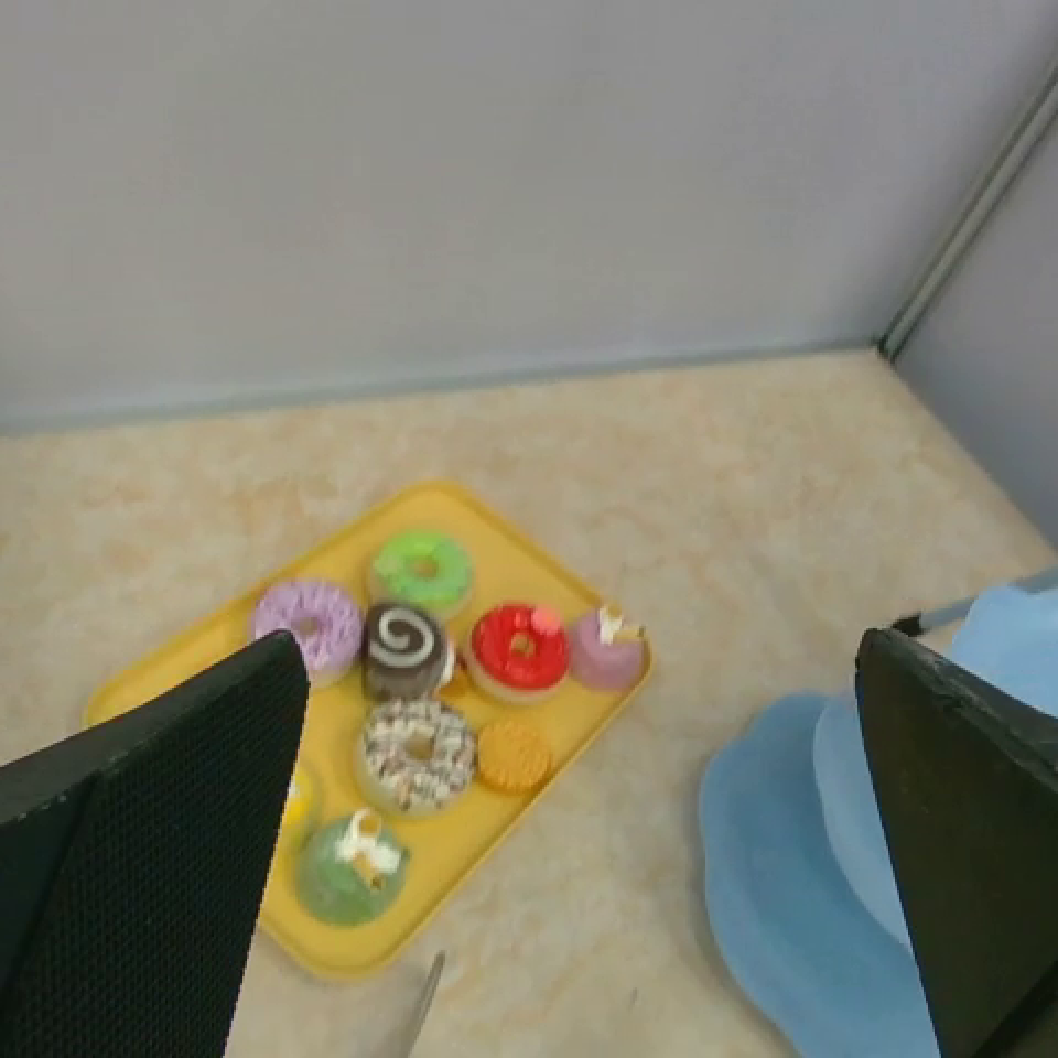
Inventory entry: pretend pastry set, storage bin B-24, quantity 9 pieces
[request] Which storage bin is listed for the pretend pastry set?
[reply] The pretend pastry set is listed in storage bin B-24.
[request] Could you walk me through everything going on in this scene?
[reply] A yellow tray of colourful toy-like donuts and small cakes sits on a beige, marbled surface with pale grey panels behind it. To the right are light blue pieces with wavy edges, one overlapping another. Two dark gripper fingers reach in from the left and right sides, and the tip of a thin metallic object shows at the bottom.
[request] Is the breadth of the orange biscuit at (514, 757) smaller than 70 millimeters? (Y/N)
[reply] Y
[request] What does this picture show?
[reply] It shows a gripper's view of a tabletop with a tray of colourful pretend pastries and some scalloped blue dishware-like pieces beside it.
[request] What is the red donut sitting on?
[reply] The red donut is sitting on the yellow tray.
